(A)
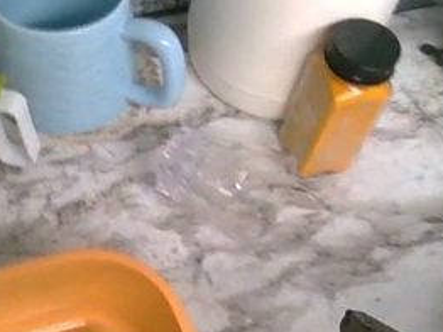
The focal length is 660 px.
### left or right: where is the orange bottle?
Right

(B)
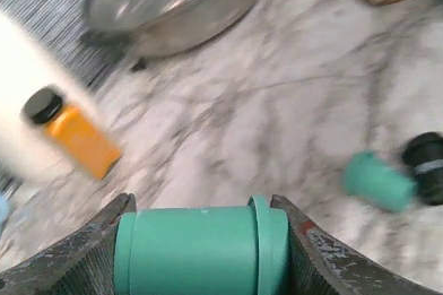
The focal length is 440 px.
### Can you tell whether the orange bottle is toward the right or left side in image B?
Left

